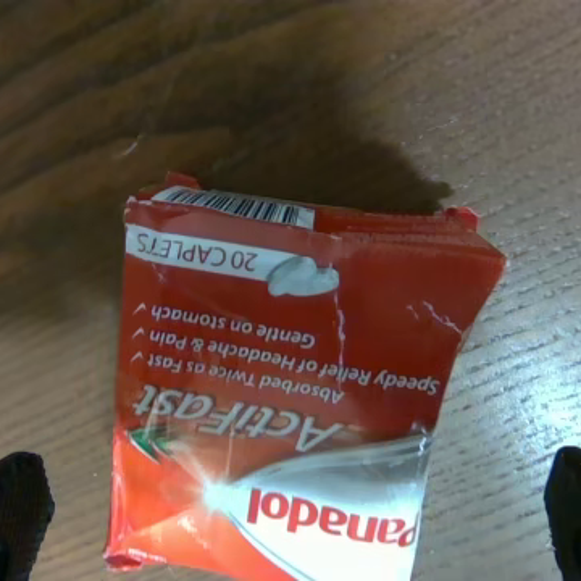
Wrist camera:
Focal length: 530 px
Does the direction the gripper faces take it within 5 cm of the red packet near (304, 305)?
Yes.

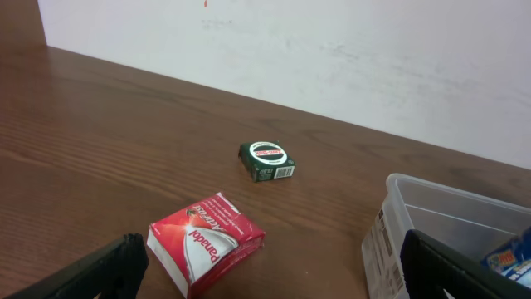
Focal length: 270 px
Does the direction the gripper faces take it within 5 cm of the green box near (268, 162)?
No.

